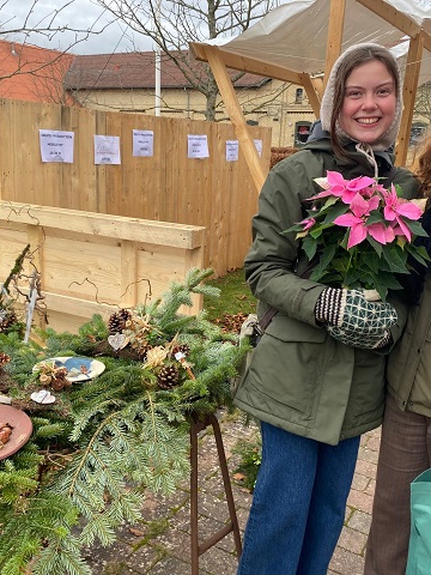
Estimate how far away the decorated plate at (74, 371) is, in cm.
210.5
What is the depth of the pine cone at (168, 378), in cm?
201.8
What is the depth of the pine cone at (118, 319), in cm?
233.4
